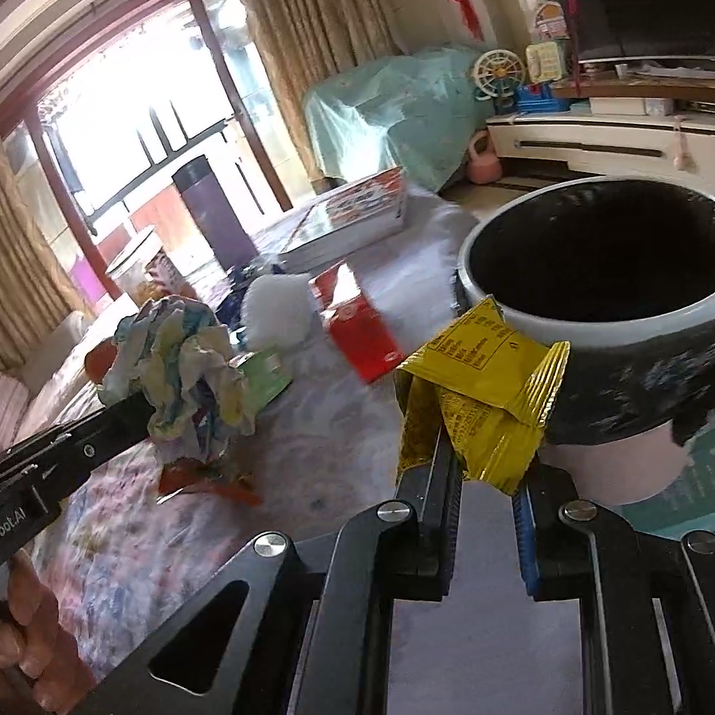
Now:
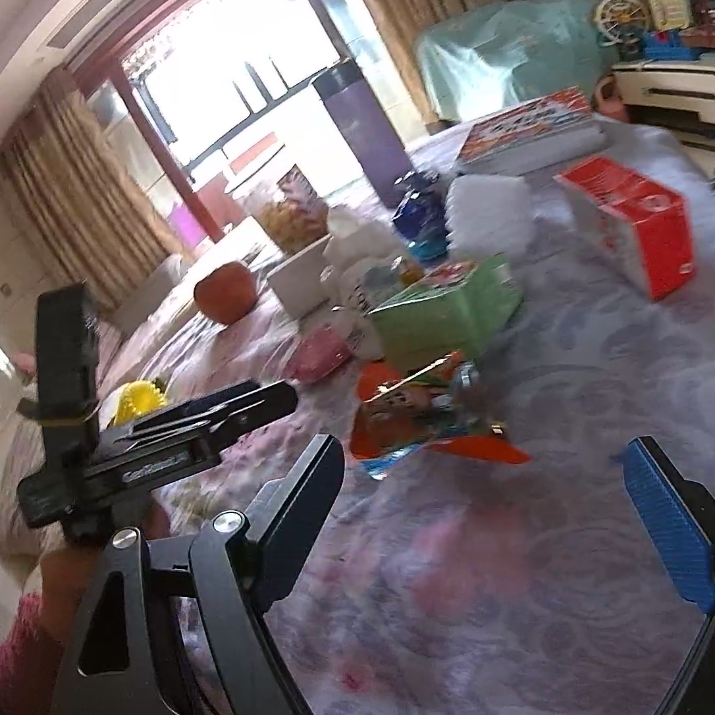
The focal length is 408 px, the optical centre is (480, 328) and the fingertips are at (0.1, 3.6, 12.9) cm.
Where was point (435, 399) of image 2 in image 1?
[202, 460]
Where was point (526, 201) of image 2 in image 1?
[307, 298]
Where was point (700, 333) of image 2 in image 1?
[387, 411]
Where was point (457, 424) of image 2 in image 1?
[221, 475]
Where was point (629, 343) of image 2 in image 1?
[346, 417]
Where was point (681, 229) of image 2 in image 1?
[375, 330]
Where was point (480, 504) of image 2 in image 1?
[241, 534]
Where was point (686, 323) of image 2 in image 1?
[381, 402]
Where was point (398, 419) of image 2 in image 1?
[187, 470]
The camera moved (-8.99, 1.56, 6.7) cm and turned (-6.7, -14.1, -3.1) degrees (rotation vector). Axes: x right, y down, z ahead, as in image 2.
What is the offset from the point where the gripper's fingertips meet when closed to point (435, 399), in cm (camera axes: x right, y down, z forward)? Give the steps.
Match in image 1: (202, 460)
Lens distortion: too large to triangulate
Estimated depth ≈ 14.8 cm
Right of the camera = (x − centre x) × depth ÷ focal length = (435 − 480) × 14.8 ÷ 408 = -1.6 cm
Down from the camera = (y − centre y) × depth ÷ focal length = (399 − 328) × 14.8 ÷ 408 = 2.6 cm
Offset = (right, down, depth) − fingertips = (-1.6, 2.6, 14.8) − (0.1, 3.6, 12.9) = (-1.7, -1.0, 1.9) cm
Between the fingers? no
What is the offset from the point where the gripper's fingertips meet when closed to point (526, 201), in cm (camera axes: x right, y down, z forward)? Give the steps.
Match in image 1: (307, 298)
Lens distortion: too large to triangulate
Estimated depth ≈ 26.4 cm
Right of the camera ≈ 3.1 cm
Down from the camera ≈ -8.6 cm
Offset = (right, down, depth) − fingertips = (3.1, -8.6, 26.4) − (0.1, 3.6, 12.9) = (3.0, -12.2, 13.5) cm
Between the fingers? no
